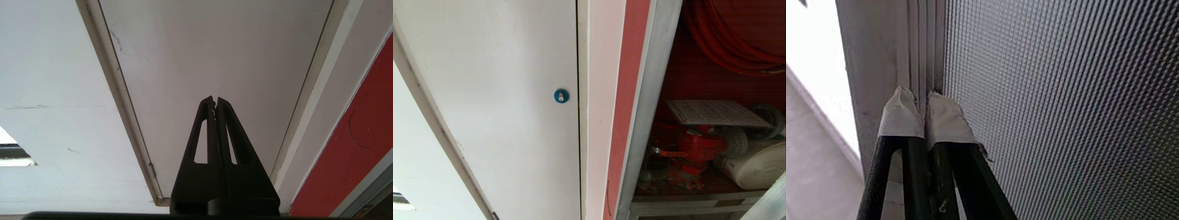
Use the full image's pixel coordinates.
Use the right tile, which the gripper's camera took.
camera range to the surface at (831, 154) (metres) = 1.8
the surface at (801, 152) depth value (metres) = 1.8
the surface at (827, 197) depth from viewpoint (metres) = 1.6
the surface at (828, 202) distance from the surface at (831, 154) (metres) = 0.2
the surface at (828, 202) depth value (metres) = 1.6
